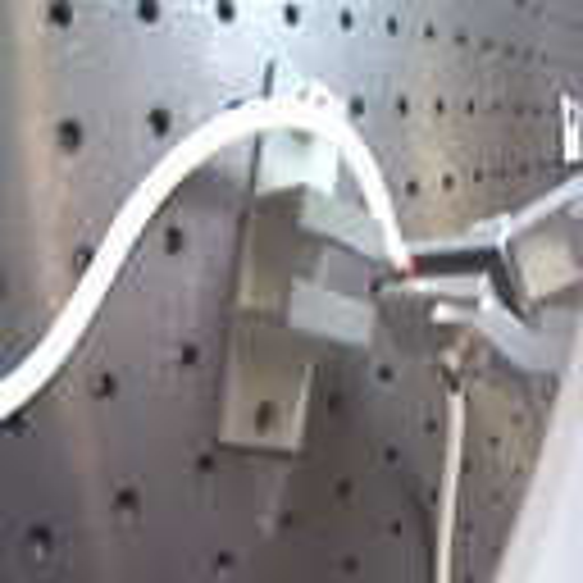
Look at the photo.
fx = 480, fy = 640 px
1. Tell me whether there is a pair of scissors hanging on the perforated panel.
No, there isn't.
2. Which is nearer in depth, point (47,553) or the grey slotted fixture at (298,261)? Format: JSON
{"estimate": "point (47,553)"}
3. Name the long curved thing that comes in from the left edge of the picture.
A white cable
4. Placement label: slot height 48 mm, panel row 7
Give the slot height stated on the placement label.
48 mm
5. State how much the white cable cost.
I can't tell the cable's price from a photo.
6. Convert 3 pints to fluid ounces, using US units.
48 US fluid ounces
